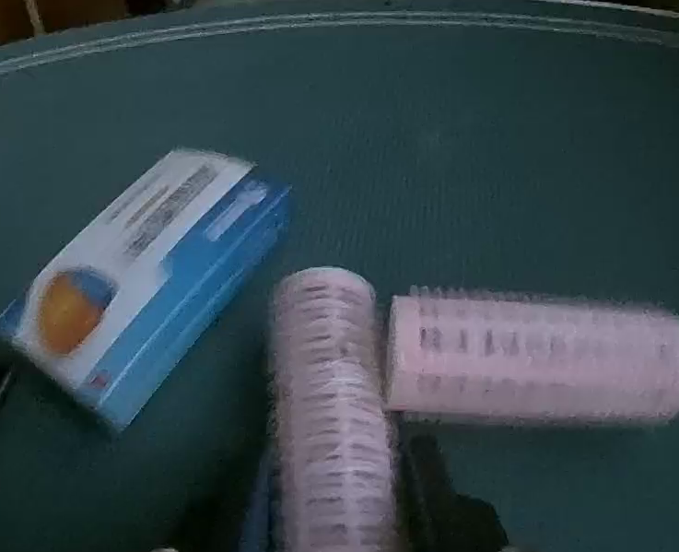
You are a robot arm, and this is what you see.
the point at (426, 256) observed depth: 173 millimeters.
the point at (426, 256) → the point at (73, 195) length: 140 millimeters.
Euclidean distance the point at (123, 23) to the point at (542, 107): 259 millimeters.
viewer distance to the point at (139, 78): 267 millimeters.
estimated 3D distance, the point at (449, 64) to the point at (139, 78): 154 millimeters.
the point at (73, 195) compared to the point at (449, 64), nearer: The point at (73, 195).
measured depth of the point at (542, 107): 225 millimeters.
depth reading for the point at (123, 23): 321 millimeters.
